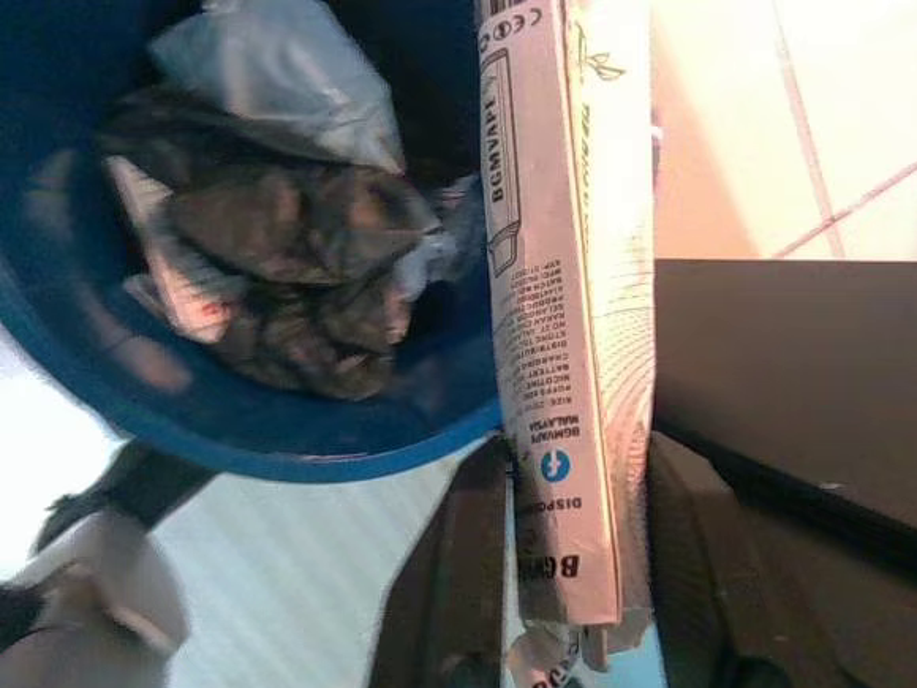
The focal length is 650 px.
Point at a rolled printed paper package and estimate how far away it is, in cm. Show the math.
Pixel: (565, 299)
Endpoints: (495, 352), (655, 348)
Apparent size = sqrt((655 - 495)**2 + (352 - 348)**2) = 160 px
Actual size ~ 2.4 cm
Distance from the camera = focal length * actual size / apparent size = 650 * 2.4 / 160 = 9.8 cm
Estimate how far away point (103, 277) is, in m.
0.334
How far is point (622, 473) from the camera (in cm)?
9.1
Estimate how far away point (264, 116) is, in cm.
36.6
